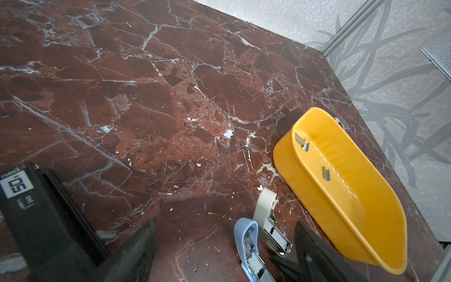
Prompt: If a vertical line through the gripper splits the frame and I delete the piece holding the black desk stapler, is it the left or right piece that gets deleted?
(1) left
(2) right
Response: 1

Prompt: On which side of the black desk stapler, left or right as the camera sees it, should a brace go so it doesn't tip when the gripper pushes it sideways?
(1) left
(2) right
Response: 1

